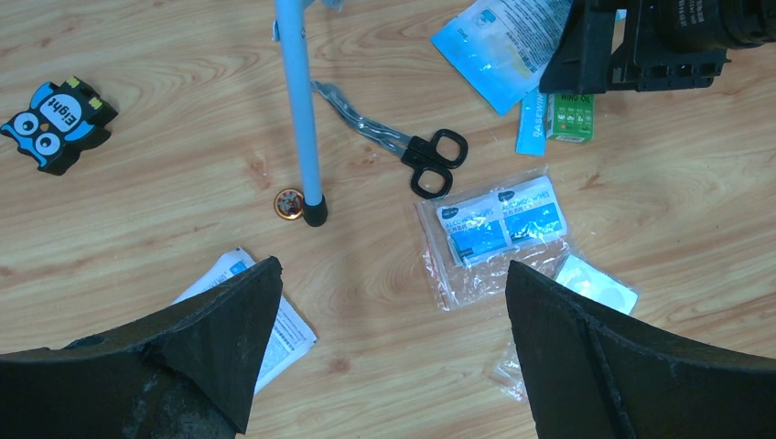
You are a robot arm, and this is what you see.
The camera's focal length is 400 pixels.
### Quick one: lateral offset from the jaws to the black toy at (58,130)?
Left by 25.9 centimetres

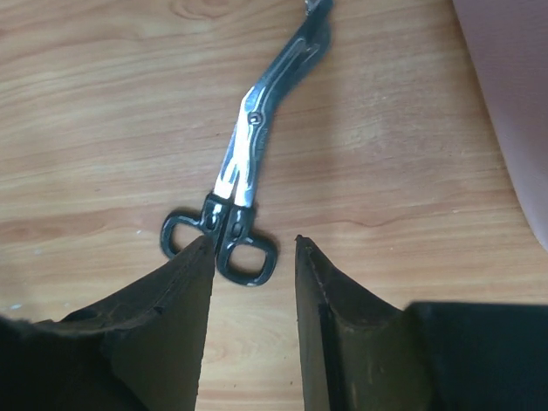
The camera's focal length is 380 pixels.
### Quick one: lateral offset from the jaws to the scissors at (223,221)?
Left by 1.5 centimetres

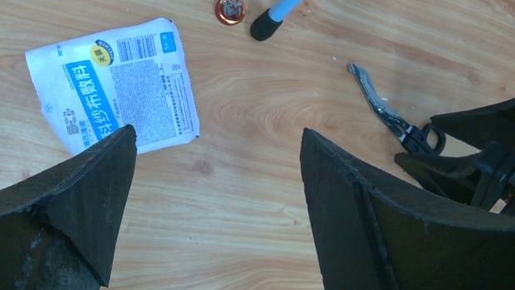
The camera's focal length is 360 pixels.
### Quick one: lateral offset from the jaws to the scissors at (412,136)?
Right by 19.7 centimetres

